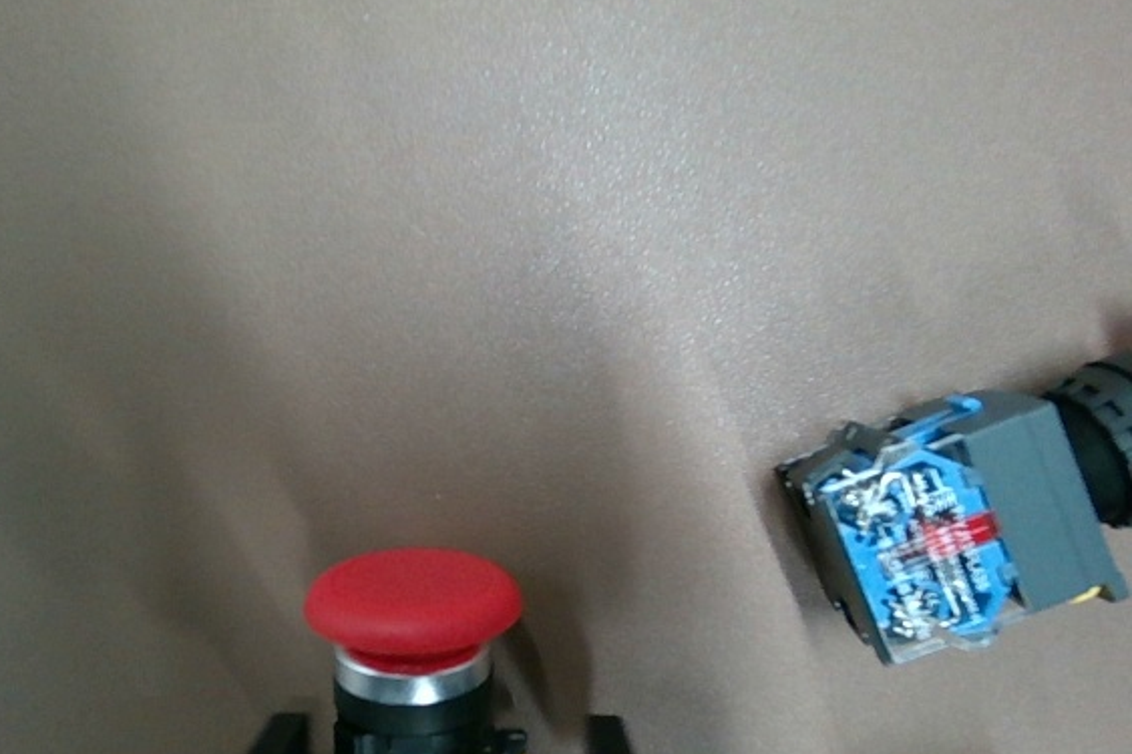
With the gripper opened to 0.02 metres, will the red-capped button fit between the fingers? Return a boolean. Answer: false
